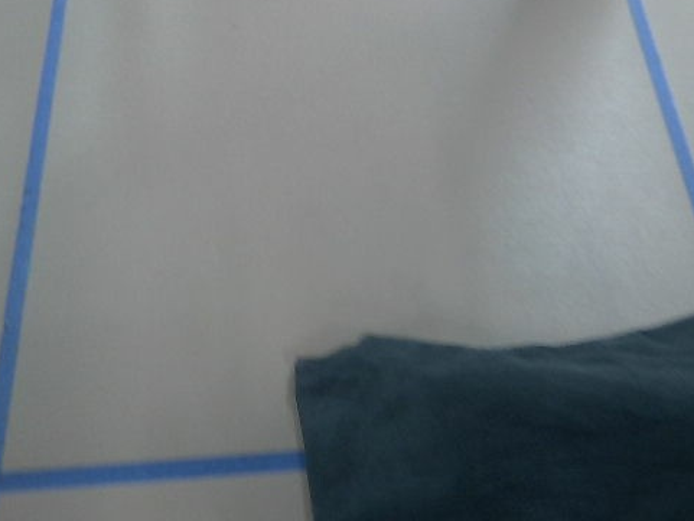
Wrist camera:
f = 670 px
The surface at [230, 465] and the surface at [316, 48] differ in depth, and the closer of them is the surface at [230, 465].
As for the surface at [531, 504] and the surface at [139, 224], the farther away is the surface at [139, 224].
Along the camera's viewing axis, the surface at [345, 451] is 13 inches out.
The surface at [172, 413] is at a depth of 14 inches.
